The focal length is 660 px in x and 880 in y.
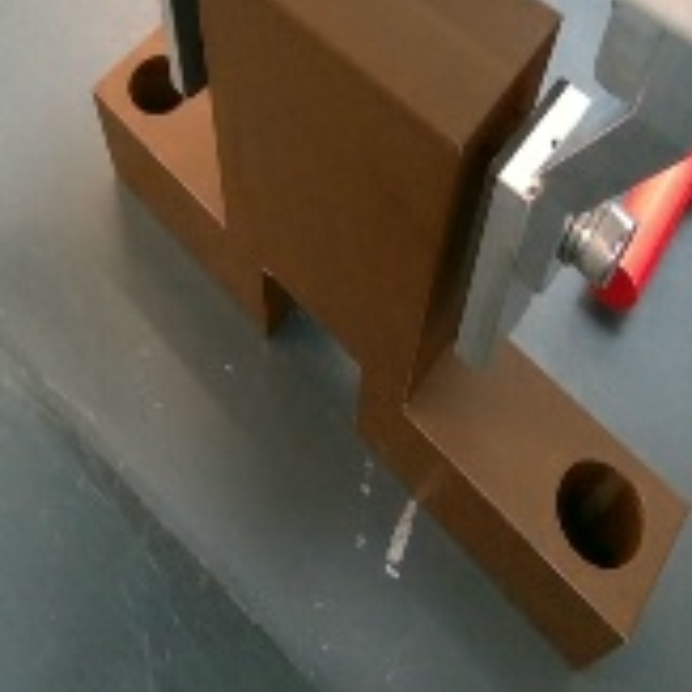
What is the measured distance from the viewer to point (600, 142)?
0.098m

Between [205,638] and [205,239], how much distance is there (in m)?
0.085

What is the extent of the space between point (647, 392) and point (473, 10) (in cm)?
12.3

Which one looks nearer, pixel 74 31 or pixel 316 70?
pixel 316 70

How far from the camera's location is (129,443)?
186mm

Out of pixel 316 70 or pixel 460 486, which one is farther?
pixel 460 486

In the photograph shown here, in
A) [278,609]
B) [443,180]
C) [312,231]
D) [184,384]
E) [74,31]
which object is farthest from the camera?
[74,31]

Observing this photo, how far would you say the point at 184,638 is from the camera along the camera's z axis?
0.146m

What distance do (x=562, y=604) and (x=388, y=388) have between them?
0.054 metres

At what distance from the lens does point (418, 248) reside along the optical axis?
120 mm

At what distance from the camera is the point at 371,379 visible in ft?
0.537

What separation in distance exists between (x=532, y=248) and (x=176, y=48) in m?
0.087

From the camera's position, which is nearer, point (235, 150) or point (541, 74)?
point (541, 74)

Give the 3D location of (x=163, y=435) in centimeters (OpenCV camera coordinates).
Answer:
(-5.2, 1.9, 18.7)

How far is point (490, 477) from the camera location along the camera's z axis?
0.510ft

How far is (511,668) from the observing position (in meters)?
0.170

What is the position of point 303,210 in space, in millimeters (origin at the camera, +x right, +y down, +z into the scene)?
(-9, -22, 142)

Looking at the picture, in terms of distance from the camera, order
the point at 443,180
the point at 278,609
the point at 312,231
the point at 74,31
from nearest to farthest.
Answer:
the point at 443,180 → the point at 312,231 → the point at 278,609 → the point at 74,31

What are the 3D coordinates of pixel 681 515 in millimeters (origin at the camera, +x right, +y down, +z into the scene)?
(75, 29, 155)

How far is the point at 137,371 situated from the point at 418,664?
10.0 centimetres

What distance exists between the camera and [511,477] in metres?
0.156

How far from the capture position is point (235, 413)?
0.626ft

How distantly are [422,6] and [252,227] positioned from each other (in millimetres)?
68
